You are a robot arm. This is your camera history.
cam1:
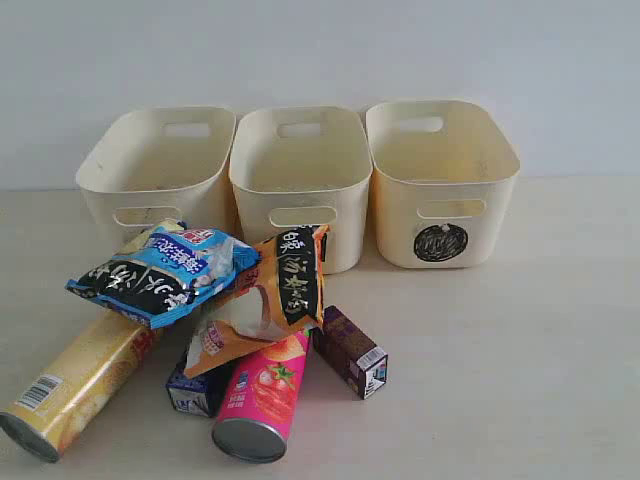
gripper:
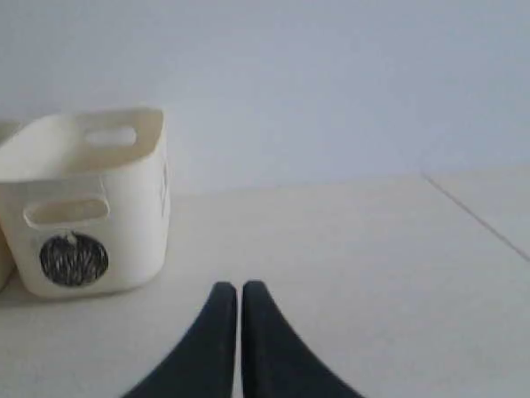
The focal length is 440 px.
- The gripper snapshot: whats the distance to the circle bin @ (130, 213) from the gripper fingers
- 34.6 cm.
